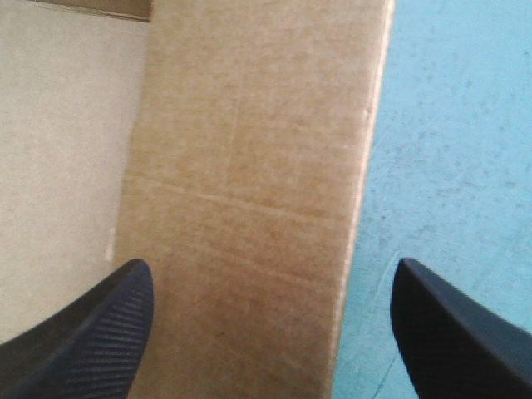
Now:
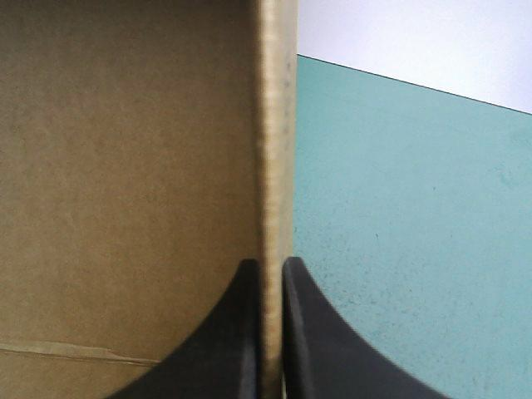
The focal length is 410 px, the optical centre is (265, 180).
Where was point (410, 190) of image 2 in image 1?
out of view
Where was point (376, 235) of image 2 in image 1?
[526, 54]
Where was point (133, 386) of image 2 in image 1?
on the gripper
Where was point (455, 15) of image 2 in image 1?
out of view
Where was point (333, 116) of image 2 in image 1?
out of view
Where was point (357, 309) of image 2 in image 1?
[479, 197]
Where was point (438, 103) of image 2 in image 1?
out of view
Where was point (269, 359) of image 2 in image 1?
moved
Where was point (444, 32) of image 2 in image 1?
out of view
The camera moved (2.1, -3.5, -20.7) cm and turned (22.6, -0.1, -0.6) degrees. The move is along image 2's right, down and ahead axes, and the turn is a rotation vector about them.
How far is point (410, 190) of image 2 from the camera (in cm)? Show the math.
In image 1: out of view, so can't triangulate
Depth ≈ 45.9 cm
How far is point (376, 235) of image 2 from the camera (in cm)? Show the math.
In image 1: (526, 54)
Lens distortion: small
Corrected for the turn = (526, 54) rotated by (-22.6, 0.1, 0.6) degrees = (517, 222)
Parallax in x = 517 - 376 = 141 px
Pixels from centre = 517 - 265 = 252 px
Depth = (focal length × move right - pixels from centre × move ahead) / parallax = (410 × 2.1 - 252 × (-20.7)) / 141 = (861 - (-5216.4)) / 141 = 6077.4 / 141 = 43.1 cm
